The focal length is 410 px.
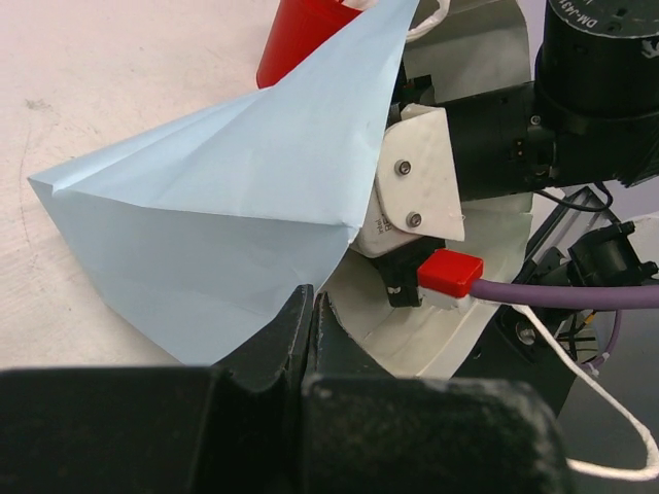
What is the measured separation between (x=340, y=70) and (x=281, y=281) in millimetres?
81

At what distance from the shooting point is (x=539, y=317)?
52.2 cm

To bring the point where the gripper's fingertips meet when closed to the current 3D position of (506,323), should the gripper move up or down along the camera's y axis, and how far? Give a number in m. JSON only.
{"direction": "down", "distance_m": 0.072}

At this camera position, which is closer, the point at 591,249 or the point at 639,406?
the point at 591,249

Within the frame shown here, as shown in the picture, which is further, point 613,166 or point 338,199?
point 613,166

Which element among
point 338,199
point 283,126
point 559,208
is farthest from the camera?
point 559,208

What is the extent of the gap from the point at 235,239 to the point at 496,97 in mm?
144

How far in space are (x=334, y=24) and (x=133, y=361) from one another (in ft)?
1.206

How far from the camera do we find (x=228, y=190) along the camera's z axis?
0.498 ft

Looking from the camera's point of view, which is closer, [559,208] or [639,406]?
[639,406]

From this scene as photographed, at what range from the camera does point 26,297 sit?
0.308 meters

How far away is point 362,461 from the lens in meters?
0.029

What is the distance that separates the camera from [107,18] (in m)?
0.464

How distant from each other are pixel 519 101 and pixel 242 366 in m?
0.181

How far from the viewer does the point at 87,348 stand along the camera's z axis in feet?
1.016

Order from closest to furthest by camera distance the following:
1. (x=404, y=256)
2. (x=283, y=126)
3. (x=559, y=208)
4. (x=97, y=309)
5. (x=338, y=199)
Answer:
(x=338, y=199), (x=283, y=126), (x=404, y=256), (x=97, y=309), (x=559, y=208)

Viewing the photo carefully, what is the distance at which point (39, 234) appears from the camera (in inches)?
13.07

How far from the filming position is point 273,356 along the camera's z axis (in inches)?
3.33

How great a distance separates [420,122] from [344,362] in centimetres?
10.8

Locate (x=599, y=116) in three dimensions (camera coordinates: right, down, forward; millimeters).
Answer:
(110, -54, 161)

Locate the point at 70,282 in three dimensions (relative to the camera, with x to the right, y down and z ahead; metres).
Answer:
(-0.208, 0.025, 0.325)

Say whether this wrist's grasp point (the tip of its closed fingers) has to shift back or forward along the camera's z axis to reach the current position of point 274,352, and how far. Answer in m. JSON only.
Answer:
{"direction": "back", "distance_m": 0.063}

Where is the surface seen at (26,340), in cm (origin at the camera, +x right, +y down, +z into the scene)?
(-22.3, 6.6, 29.6)

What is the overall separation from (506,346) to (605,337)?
0.201 m

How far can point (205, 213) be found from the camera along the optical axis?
0.520ft

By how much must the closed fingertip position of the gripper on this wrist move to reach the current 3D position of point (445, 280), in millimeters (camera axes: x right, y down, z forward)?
(49, -6, 2)

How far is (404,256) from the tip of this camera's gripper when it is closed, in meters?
0.047
